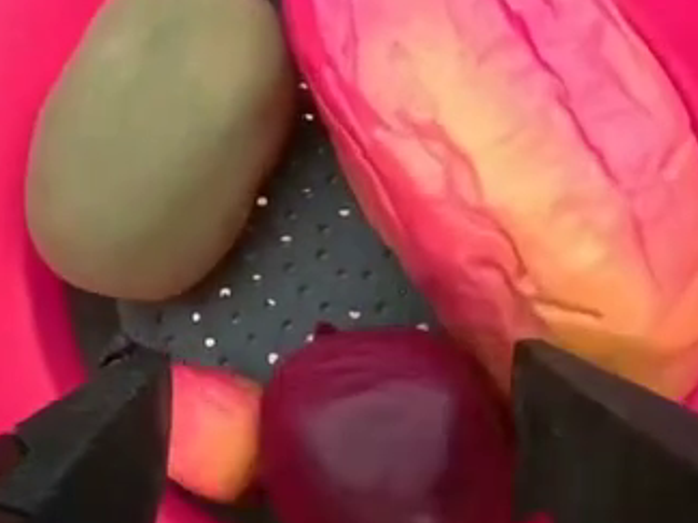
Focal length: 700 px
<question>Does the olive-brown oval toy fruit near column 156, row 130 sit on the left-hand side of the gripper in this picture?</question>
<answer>Yes</answer>
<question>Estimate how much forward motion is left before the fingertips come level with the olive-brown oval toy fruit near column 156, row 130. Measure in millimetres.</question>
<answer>32mm</answer>
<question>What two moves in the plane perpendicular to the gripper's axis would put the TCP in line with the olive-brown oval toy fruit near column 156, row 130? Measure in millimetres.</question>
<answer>32mm left, 31mm up</answer>
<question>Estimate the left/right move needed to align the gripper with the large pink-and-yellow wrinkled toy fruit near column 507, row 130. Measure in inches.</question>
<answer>1.0in right</answer>
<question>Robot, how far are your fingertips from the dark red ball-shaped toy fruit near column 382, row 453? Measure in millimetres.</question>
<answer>16mm</answer>
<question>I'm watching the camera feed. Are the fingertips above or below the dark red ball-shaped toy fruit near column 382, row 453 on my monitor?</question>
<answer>Above</answer>
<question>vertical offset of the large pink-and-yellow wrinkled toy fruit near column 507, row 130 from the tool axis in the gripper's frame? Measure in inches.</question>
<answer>1.4in up</answer>
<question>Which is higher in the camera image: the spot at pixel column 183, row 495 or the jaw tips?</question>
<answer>The jaw tips</answer>
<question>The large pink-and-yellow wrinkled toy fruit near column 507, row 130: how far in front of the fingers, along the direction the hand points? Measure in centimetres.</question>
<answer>1.3cm</answer>
